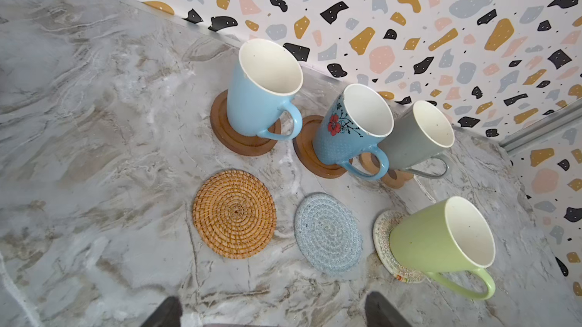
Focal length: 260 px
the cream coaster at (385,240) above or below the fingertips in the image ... above
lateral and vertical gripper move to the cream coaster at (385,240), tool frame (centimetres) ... right by 17.7, down by 18.8
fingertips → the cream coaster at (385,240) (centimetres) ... 35.4
